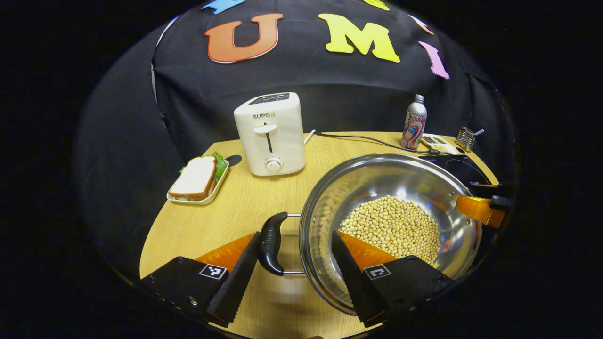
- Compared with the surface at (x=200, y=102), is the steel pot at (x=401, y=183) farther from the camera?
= Nope.
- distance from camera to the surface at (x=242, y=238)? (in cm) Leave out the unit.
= 12.3
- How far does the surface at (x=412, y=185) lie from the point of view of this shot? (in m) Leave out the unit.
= 0.207
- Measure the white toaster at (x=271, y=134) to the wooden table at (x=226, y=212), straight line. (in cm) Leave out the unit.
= 17.1
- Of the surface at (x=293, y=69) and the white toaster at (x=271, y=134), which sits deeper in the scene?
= surface at (x=293, y=69)
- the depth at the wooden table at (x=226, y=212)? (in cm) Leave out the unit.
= 23.3
